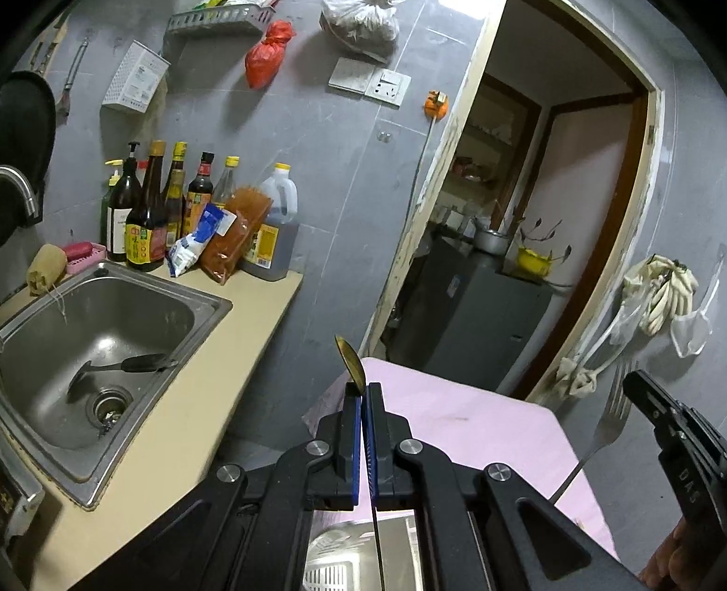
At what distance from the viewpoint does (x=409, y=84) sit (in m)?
0.519

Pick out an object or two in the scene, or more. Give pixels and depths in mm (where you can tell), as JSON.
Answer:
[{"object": "fork", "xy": [610, 426]}, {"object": "steel sink", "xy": [203, 314], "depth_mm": 421}, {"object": "gold spoon", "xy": [351, 361]}, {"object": "black spatula", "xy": [129, 366], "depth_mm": 287}, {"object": "beige counter", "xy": [190, 412], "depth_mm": 257}, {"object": "pink table", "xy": [459, 412], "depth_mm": 414}]

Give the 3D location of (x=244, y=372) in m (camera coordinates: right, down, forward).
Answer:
(-0.158, 0.101, 0.347)

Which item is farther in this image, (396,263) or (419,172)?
(396,263)

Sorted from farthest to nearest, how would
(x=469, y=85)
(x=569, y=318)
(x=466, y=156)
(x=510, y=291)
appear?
(x=466, y=156)
(x=510, y=291)
(x=569, y=318)
(x=469, y=85)

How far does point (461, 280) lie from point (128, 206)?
1.156m

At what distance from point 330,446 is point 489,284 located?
45.18 inches

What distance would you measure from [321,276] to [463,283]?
0.665 metres

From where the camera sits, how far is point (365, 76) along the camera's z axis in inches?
19.95

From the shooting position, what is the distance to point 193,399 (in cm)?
27.4

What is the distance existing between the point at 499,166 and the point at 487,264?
109.2 centimetres

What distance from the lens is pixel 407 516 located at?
137mm

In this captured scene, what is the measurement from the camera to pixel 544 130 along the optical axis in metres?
1.440

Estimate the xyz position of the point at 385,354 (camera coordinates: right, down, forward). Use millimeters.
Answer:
(145, 387, 1863)

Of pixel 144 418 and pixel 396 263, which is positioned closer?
pixel 144 418

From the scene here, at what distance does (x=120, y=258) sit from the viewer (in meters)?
0.449

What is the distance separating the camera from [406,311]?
1.689 m

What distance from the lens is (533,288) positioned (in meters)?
1.130
